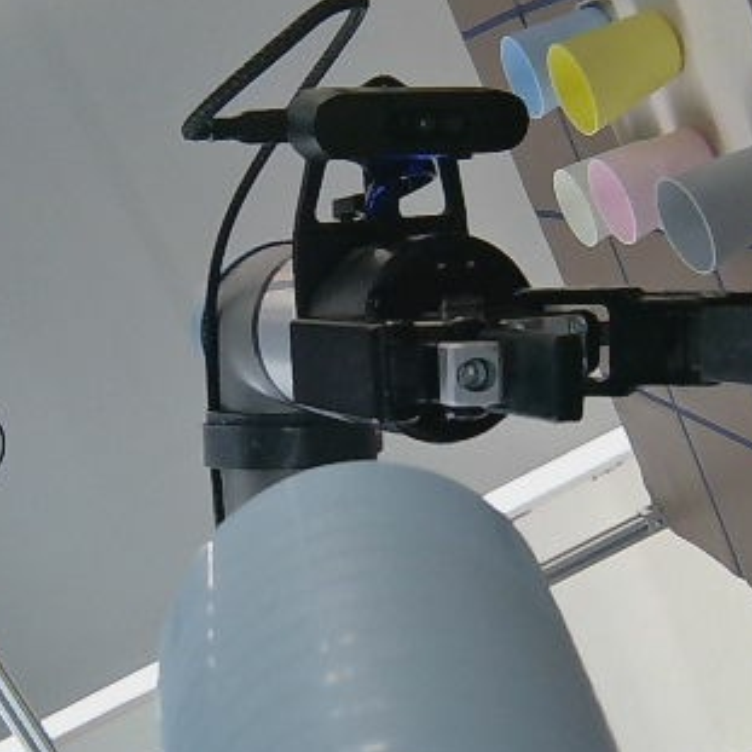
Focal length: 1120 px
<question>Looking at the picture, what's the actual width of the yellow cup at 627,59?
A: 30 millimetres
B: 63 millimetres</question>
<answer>B: 63 millimetres</answer>
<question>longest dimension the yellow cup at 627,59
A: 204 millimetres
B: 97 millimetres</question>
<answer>B: 97 millimetres</answer>
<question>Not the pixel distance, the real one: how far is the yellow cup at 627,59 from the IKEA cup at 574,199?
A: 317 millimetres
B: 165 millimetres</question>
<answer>B: 165 millimetres</answer>
